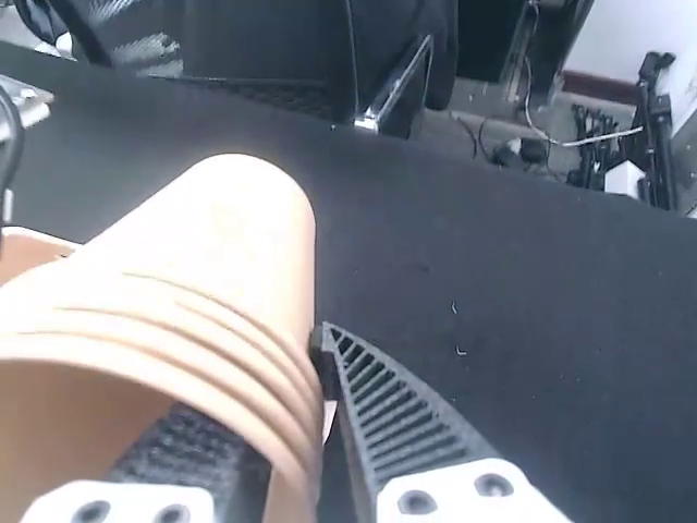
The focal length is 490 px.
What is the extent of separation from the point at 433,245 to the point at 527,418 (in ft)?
0.47

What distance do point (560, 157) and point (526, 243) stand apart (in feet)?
3.31

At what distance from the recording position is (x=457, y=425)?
0.09m

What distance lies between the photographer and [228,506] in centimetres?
7.7

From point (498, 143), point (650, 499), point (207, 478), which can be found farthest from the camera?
point (498, 143)

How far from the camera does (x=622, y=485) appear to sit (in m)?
0.31

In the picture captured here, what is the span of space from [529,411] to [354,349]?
255 millimetres

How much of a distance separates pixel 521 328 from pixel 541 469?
9.4 cm

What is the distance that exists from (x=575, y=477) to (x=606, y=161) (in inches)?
45.76

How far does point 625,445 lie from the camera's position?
318 millimetres

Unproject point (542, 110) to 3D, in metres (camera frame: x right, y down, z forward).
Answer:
(0.560, -0.400, 1.386)

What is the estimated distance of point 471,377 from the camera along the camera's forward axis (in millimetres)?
340

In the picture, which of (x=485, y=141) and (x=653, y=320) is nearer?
(x=653, y=320)

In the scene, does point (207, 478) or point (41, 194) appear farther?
point (41, 194)

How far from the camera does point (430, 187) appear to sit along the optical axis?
1.402ft

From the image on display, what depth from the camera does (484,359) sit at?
347mm

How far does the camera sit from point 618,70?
1.36 m

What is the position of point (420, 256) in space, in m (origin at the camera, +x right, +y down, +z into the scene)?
(0.062, 0.002, 0.391)

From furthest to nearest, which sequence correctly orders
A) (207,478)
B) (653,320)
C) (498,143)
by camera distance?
(498,143), (653,320), (207,478)

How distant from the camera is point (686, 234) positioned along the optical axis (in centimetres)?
40.5

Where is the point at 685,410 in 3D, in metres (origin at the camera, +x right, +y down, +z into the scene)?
(0.230, 0.104, 0.331)

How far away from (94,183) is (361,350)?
1.249ft
